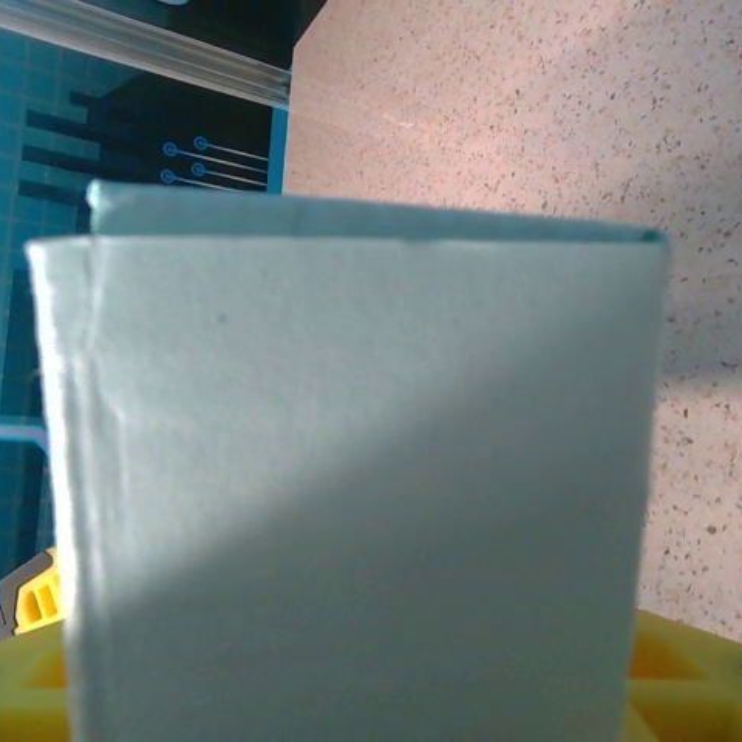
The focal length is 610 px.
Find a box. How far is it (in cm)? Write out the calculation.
Pixel: (357, 464)
Opposite edges: (50, 462), (648, 462)
Size in pixels = 648 − 50 = 598 px
Actual size ≈ 5.2 cm
Depth = focal length × actual size ÷ size in pixels = 610 × 5.2 ÷ 598 = 5.3 cm
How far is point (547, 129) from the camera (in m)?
0.35
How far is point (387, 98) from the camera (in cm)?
53.0
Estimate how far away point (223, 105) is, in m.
0.83
